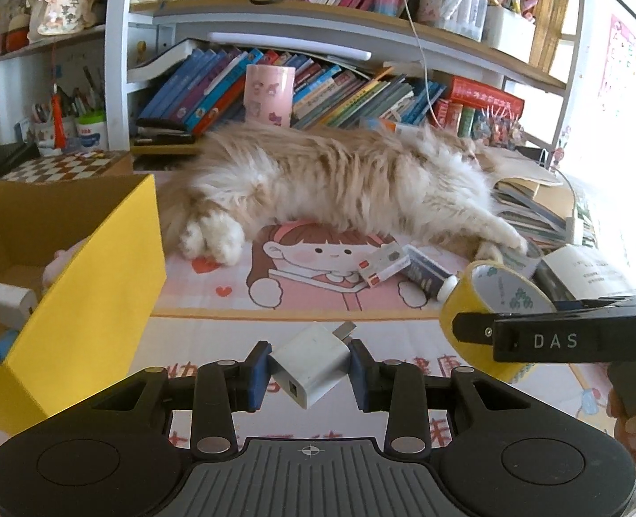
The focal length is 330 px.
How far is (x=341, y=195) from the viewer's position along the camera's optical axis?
42.7 cm

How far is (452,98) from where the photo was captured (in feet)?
2.063

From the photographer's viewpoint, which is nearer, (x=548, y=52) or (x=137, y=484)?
(x=137, y=484)

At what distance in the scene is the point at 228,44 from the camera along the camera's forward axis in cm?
51.1

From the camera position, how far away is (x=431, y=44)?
0.532 meters

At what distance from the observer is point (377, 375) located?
0.320 feet

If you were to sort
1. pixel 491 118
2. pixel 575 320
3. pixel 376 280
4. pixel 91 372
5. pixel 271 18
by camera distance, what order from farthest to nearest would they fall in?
1. pixel 491 118
2. pixel 271 18
3. pixel 376 280
4. pixel 91 372
5. pixel 575 320

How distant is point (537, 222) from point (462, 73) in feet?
1.575

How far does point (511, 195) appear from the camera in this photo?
1.610 feet

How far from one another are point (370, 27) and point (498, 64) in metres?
0.282

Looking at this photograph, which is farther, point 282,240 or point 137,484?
point 282,240

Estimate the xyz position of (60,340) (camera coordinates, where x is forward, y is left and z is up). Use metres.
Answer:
(0.132, 0.135, -0.042)

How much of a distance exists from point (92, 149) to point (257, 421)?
0.680m

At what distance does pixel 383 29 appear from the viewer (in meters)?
0.496

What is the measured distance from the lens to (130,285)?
0.229 m

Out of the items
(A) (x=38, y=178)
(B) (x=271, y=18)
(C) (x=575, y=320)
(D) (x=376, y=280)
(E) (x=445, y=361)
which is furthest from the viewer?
(B) (x=271, y=18)

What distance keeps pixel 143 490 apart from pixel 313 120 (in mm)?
664

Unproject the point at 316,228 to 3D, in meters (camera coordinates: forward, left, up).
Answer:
(0.447, 0.002, 0.040)

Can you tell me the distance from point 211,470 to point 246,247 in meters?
0.346

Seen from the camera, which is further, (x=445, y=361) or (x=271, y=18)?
(x=271, y=18)

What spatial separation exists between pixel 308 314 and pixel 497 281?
0.172 metres

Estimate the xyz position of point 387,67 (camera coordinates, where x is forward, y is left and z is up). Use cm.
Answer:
(58.0, -14.1, 38.4)

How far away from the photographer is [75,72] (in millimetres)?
630
